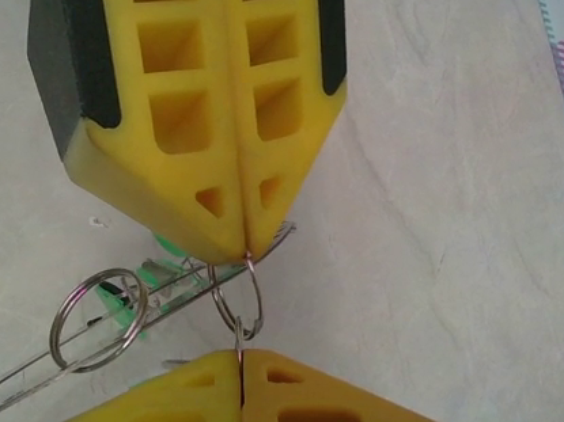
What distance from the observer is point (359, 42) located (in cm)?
46.7

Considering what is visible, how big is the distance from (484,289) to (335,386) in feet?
1.39

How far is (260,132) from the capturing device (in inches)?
4.06

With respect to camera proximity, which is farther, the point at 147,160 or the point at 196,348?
the point at 196,348

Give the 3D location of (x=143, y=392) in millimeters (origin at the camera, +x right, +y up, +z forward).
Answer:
(-20, -26, 75)

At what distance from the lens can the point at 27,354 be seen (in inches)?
10.14

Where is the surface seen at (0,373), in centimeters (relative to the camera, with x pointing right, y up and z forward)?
(-13.5, -7.9, 24.8)

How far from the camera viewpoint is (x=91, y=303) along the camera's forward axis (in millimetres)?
281

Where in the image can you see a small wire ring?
[242,310]

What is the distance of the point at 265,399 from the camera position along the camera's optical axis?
74mm

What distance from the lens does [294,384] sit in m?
0.08

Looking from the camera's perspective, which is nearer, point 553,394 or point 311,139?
point 311,139

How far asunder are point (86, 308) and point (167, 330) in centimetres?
4.8

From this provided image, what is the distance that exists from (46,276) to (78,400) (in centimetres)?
6.5

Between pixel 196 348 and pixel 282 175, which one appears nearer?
pixel 282 175

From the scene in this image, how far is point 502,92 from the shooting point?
576 mm

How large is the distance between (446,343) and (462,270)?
6.7 centimetres

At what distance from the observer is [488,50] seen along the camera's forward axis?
585 millimetres
